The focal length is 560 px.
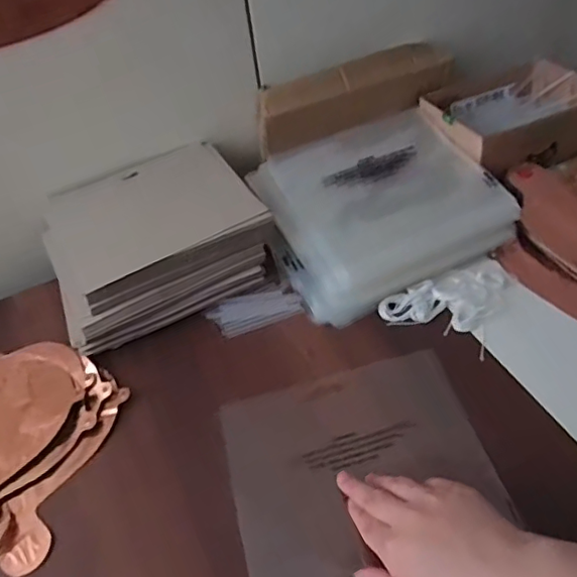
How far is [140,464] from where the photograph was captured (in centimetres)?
46.4

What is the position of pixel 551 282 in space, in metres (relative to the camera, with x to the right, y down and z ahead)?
(0.259, -0.005, 0.556)

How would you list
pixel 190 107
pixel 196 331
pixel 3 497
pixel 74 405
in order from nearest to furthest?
pixel 3 497 → pixel 74 405 → pixel 196 331 → pixel 190 107

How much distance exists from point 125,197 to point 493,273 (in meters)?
0.398

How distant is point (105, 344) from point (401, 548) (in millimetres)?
330

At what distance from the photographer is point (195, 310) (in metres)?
0.572

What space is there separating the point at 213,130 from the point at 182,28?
4.83 inches

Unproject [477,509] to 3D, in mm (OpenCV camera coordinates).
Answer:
(117, 137, 348)

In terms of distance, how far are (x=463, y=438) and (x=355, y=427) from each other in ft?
0.283

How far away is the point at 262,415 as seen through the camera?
488mm

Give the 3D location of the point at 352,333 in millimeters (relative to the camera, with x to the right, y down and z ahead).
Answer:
(61, 43, 539)

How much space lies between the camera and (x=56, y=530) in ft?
1.430

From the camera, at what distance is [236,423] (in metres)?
0.485

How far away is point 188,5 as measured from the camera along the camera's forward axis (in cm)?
65.8

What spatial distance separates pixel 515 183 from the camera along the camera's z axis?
0.619 metres

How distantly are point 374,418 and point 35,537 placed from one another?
28.3 cm

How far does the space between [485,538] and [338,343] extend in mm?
231

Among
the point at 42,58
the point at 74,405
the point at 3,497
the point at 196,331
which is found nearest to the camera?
the point at 3,497

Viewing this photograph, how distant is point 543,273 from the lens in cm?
56.7

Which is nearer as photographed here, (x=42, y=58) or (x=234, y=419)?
(x=234, y=419)

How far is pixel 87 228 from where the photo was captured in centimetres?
59.8

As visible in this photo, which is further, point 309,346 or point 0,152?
point 0,152

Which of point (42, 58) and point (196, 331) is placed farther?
point (42, 58)
